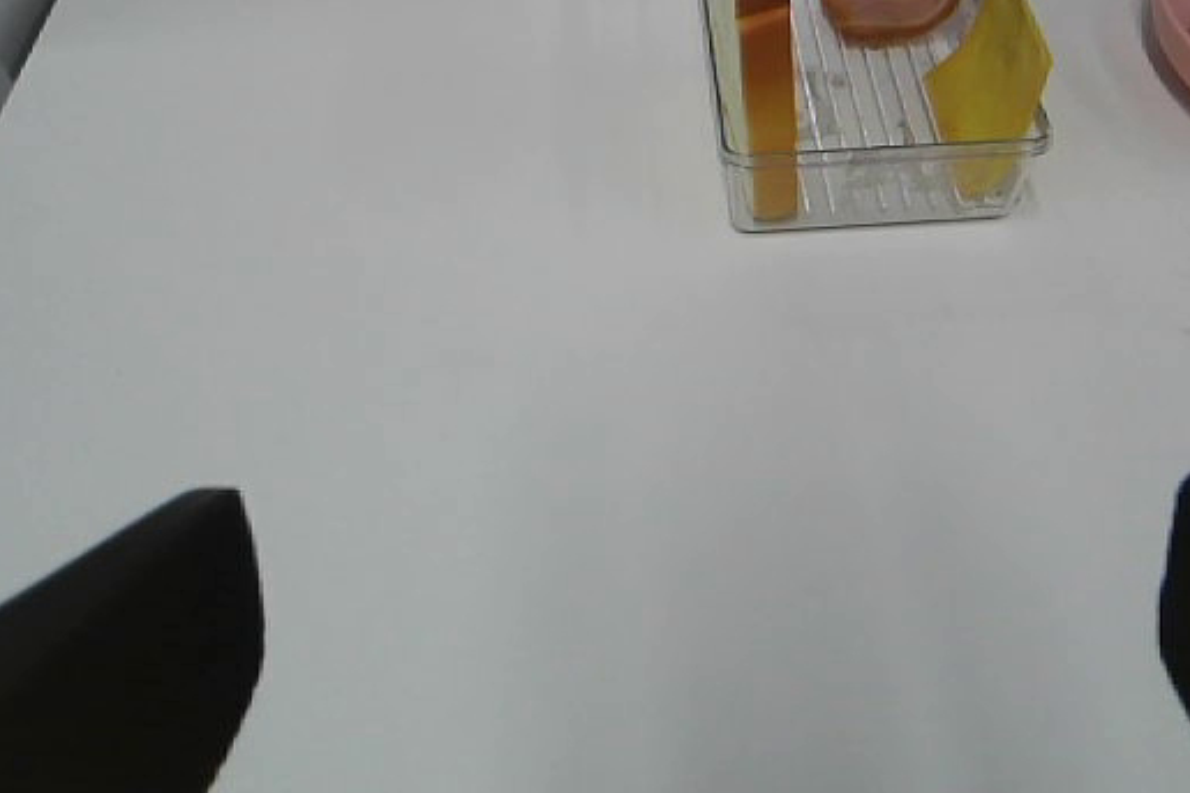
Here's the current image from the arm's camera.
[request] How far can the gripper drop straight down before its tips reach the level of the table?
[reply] 0.248 m.
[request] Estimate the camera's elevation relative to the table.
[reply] 0.361 m.
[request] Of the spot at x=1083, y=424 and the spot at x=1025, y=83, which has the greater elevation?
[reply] The spot at x=1025, y=83.
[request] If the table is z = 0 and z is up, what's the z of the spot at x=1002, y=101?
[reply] 0.037 m.
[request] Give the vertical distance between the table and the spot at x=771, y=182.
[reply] 0.030 m.
